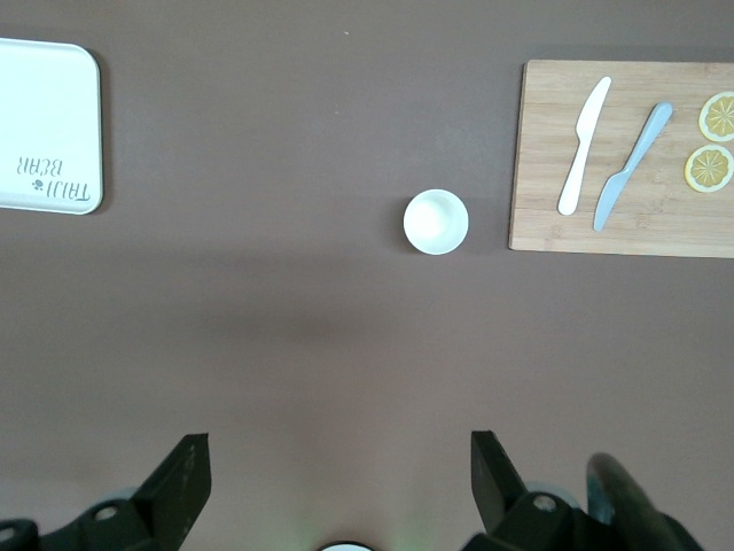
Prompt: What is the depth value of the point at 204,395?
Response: roughly 26.2 inches

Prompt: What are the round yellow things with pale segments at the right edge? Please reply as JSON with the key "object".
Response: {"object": "lemon slices"}

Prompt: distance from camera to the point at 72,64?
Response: roughly 23.0 inches

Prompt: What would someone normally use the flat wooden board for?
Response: It is normally used as a surface for cutting and preparing food.

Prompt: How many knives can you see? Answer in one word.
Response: Two

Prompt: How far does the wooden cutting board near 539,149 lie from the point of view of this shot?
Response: roughly 22.5 inches

